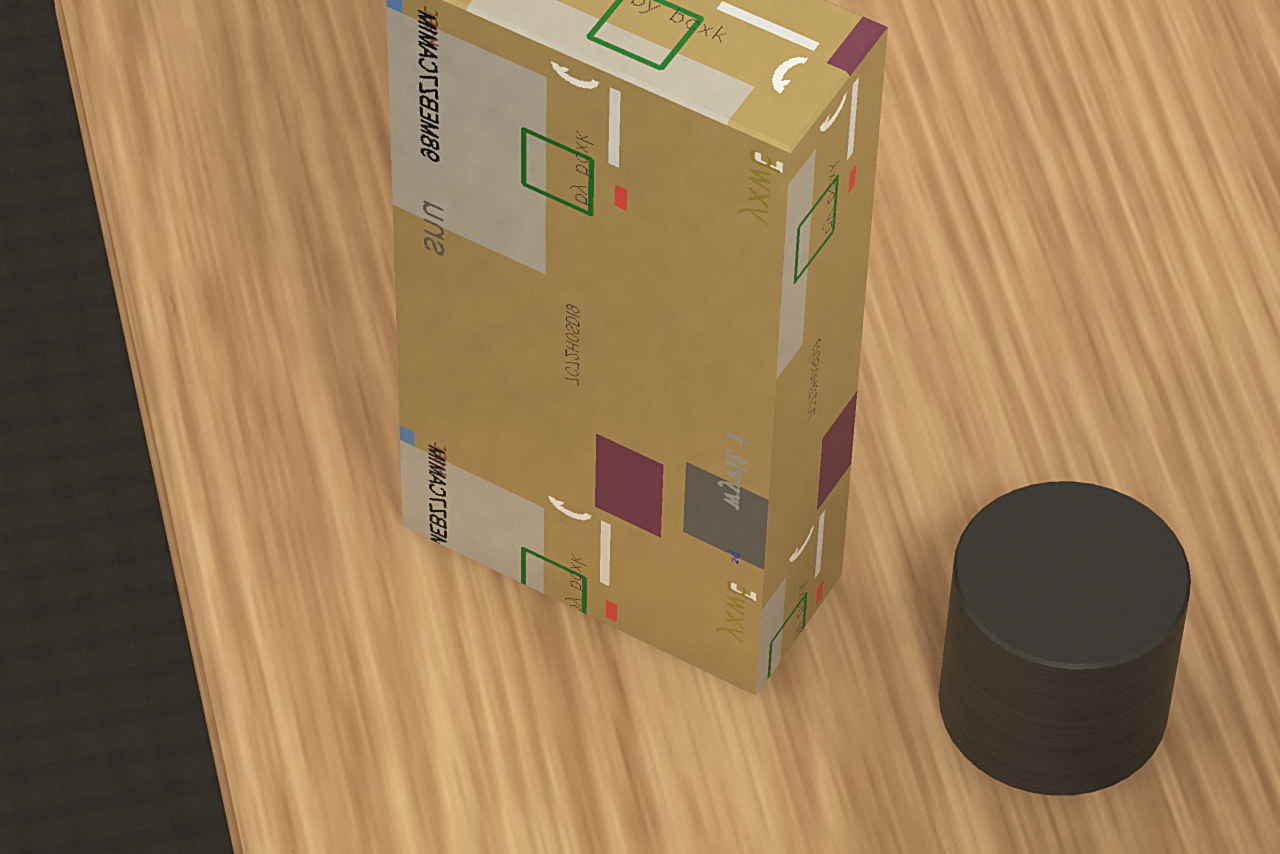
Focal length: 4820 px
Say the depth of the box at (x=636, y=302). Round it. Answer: 36 in
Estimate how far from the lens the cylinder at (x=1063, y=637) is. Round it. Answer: 37 in
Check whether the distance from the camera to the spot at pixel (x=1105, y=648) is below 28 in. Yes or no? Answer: No
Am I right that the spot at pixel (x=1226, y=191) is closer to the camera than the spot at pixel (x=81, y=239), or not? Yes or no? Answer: Yes
